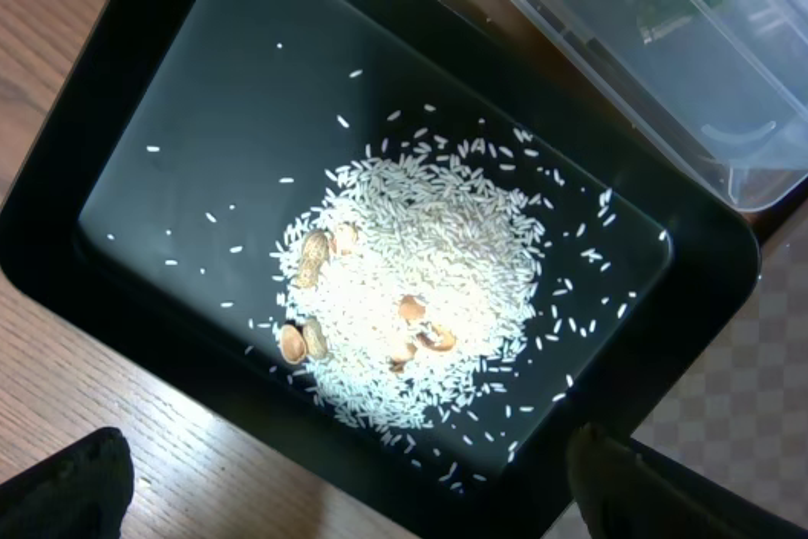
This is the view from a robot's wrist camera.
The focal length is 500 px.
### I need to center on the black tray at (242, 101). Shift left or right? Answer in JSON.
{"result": "left"}

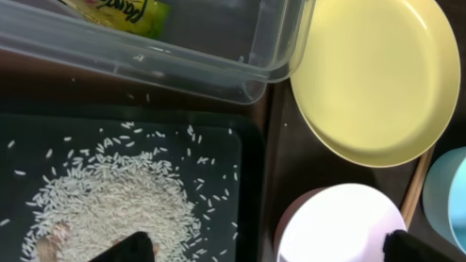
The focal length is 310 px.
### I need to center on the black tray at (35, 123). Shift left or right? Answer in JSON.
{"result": "left"}

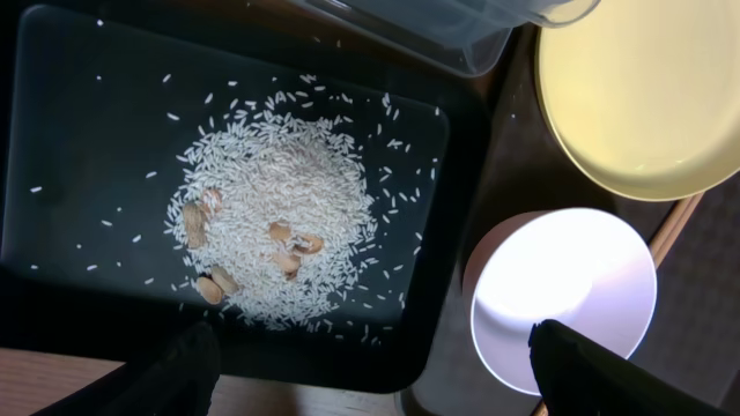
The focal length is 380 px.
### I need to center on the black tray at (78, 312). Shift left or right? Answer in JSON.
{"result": "left"}

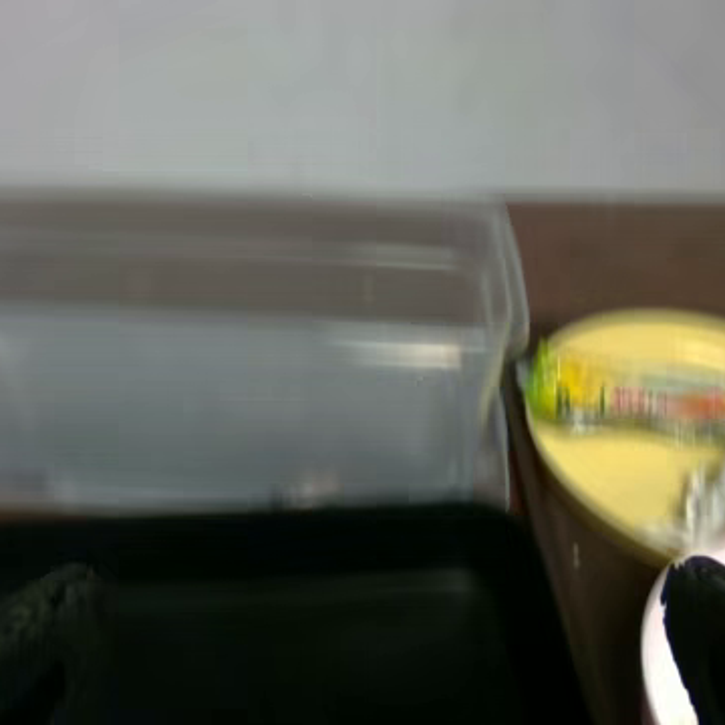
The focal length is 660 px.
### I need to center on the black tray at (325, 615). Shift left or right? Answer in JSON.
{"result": "left"}

